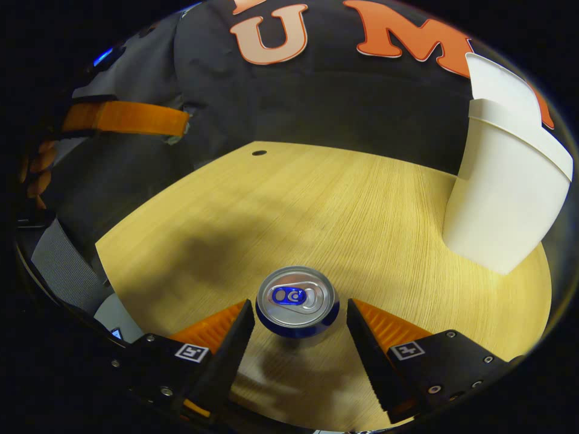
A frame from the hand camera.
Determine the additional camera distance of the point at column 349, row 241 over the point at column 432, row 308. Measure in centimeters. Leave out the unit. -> 11.5
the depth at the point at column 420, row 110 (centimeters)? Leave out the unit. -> 35.7
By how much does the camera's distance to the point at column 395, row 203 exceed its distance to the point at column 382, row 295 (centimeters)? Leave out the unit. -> 15.3
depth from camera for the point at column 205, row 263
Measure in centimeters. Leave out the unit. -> 27.4
